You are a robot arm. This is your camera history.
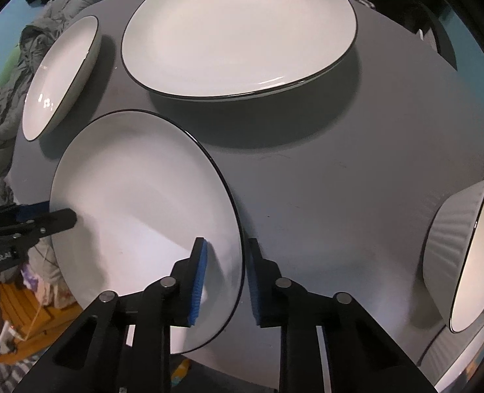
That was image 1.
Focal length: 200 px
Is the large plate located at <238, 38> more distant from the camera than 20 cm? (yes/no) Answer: no
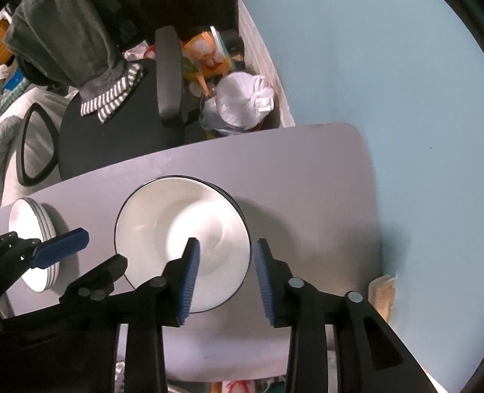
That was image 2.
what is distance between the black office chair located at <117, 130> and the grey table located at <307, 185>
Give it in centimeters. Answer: I'd say 51.4 cm.
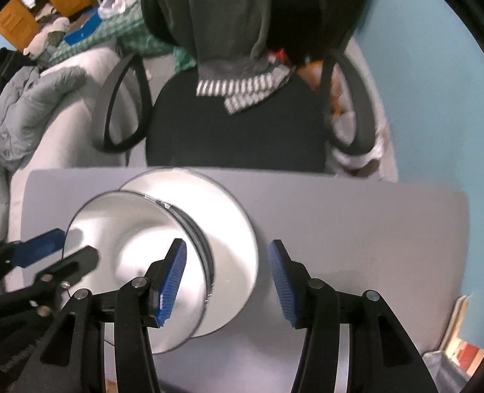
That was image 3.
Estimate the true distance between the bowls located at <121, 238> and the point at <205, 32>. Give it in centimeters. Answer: That's roughly 51.4 cm.
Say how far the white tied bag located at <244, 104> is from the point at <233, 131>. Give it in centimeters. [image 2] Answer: Looks like 12.4 cm.
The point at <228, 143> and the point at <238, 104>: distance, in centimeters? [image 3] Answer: I'd say 10.7 cm.
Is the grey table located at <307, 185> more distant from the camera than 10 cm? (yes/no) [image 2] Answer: yes
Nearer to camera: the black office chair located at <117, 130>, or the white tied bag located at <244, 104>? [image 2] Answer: The black office chair.
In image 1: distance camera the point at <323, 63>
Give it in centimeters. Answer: The camera is 8.7 cm from the point at <323, 63>.
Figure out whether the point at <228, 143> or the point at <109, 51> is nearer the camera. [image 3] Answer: That's the point at <228, 143>.
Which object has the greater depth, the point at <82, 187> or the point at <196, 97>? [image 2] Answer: That would be the point at <196, 97>.
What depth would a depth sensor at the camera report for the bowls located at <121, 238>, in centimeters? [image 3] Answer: 14.0 cm, roughly.
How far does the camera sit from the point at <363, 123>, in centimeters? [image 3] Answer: It's roughly 30.4 cm from the lens.
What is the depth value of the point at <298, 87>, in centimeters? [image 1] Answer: Its depth is about 12.5 cm.
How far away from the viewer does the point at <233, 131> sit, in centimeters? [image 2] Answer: It's about 68.2 cm away.
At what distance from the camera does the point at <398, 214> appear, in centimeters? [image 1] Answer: Roughly 11.6 cm.
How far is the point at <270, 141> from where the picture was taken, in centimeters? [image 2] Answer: Close to 24.0 cm.
